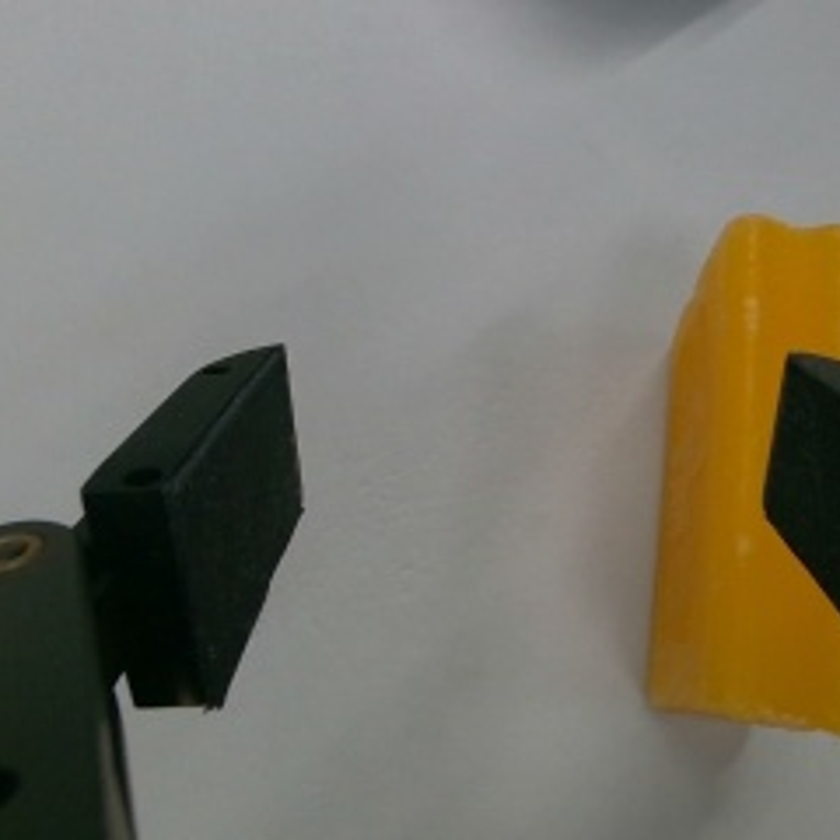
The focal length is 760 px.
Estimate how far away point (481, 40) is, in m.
0.272
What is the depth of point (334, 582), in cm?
20.9
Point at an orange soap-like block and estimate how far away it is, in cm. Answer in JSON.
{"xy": [757, 659], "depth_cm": 13.6}
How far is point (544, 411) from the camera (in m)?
0.226
